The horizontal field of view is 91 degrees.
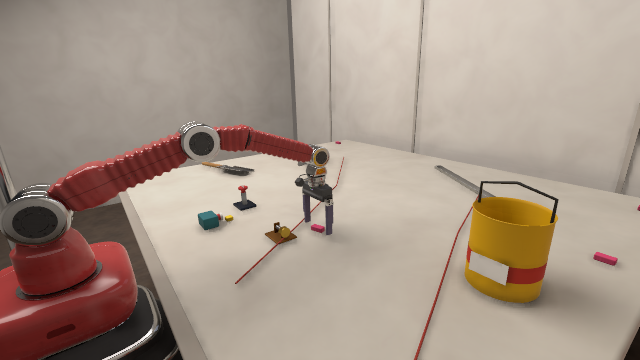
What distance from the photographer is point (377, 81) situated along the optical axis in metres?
2.792

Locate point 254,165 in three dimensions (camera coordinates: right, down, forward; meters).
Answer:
(-0.457, -0.101, 2.183)

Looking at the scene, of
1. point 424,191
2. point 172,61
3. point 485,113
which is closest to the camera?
point 424,191

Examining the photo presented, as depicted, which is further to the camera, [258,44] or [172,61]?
[258,44]

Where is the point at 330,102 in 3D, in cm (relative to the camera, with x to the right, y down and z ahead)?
(11.3, -83.1, 335.6)

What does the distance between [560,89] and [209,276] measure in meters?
2.020

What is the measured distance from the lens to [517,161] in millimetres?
1999

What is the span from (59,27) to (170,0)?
43.50 inches

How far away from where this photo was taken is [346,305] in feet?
2.656

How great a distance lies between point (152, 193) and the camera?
1.676m

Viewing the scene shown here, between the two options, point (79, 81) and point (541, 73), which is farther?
point (79, 81)

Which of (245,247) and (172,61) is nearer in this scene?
(245,247)

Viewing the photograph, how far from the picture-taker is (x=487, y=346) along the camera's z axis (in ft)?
2.218

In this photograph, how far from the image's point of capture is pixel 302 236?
1.173 meters

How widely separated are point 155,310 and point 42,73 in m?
3.324

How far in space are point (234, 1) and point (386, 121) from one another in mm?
2615

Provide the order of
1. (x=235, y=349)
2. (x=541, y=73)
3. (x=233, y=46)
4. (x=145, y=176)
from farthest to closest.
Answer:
(x=233, y=46), (x=541, y=73), (x=145, y=176), (x=235, y=349)

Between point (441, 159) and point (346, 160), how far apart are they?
669 millimetres

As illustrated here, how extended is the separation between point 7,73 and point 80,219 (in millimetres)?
1481

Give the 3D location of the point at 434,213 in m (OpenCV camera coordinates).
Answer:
(0.490, 0.143, 1.341)

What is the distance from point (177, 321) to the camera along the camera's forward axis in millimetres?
759

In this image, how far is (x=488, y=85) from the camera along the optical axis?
204.7 centimetres

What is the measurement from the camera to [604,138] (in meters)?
1.639
